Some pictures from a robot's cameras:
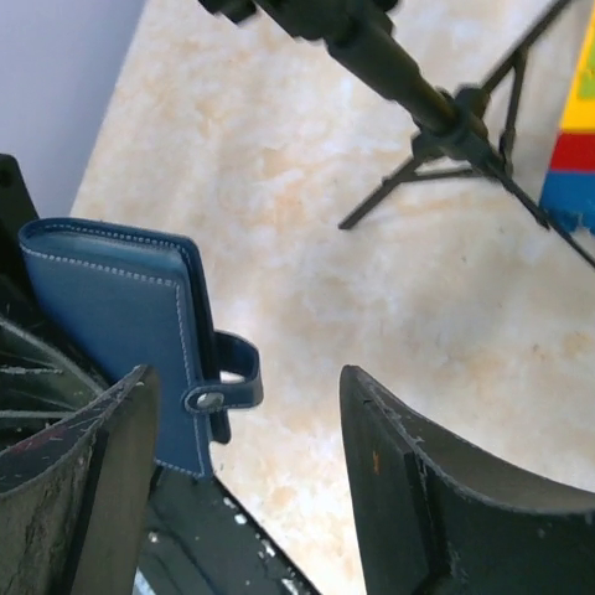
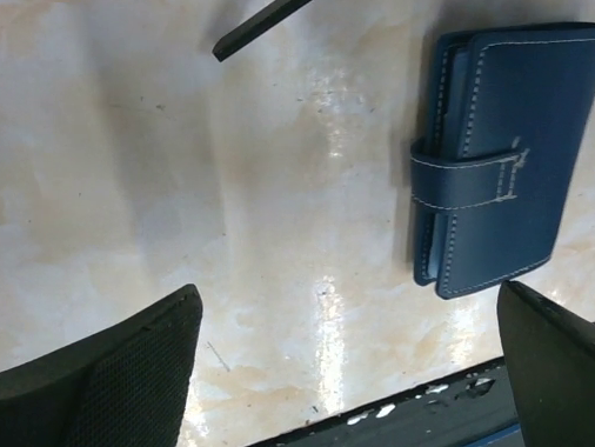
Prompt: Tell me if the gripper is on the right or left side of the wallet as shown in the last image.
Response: left

